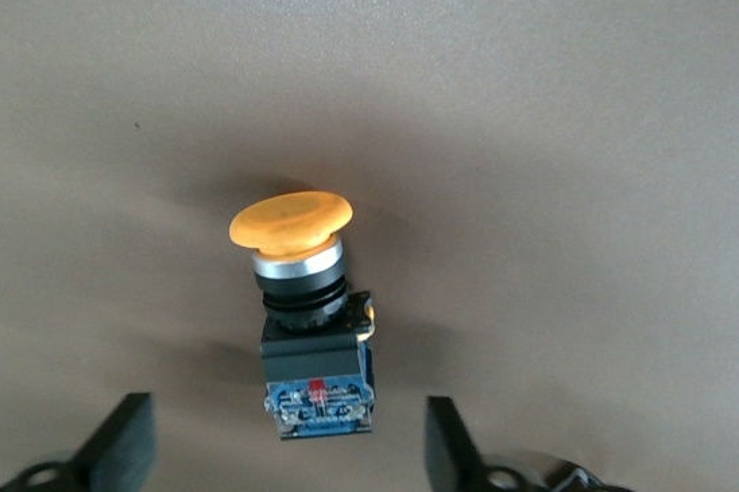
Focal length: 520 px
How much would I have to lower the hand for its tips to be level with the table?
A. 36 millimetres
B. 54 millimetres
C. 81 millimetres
A. 36 millimetres
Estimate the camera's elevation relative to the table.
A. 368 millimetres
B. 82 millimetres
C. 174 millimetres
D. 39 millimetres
C. 174 millimetres
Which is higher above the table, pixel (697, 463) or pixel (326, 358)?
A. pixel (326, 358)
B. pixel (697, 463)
A. pixel (326, 358)
